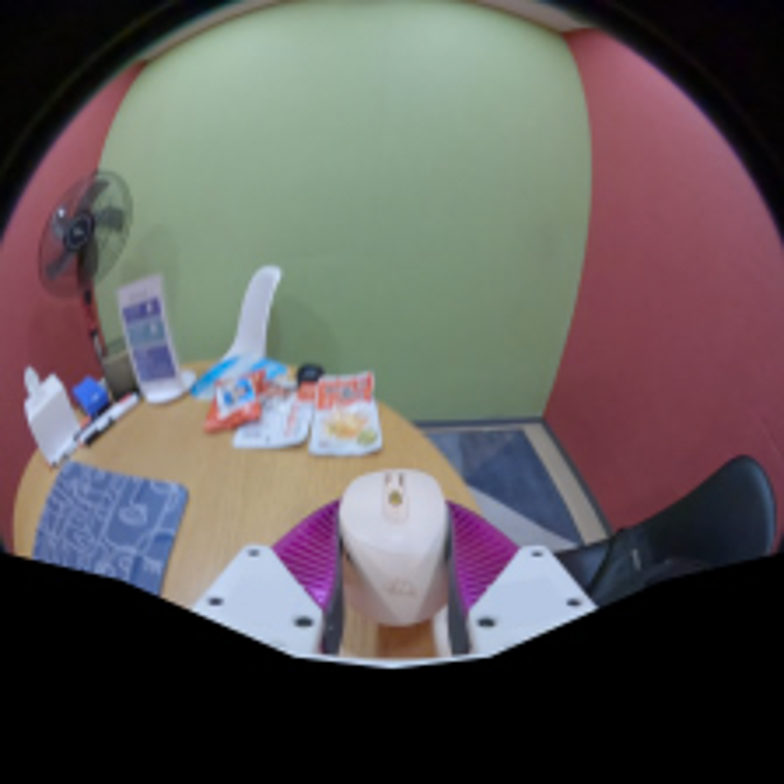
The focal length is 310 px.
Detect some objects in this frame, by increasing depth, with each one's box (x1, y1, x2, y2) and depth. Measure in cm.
1. snack package: [203, 371, 266, 434], 37.2 cm
2. snack package: [234, 378, 315, 448], 37.4 cm
3. snack package: [308, 371, 382, 455], 38.8 cm
4. white sign stand: [119, 276, 196, 402], 38.9 cm
5. black round object: [298, 364, 326, 385], 46.3 cm
6. white plastic chair: [224, 266, 284, 357], 82.7 cm

